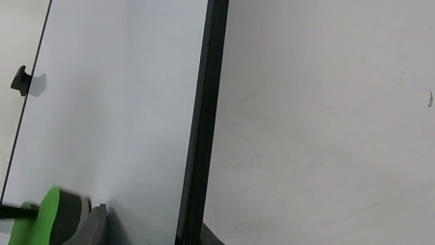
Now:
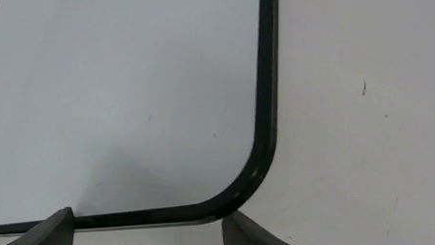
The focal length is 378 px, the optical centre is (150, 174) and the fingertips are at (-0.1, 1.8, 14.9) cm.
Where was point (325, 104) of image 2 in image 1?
[384, 118]
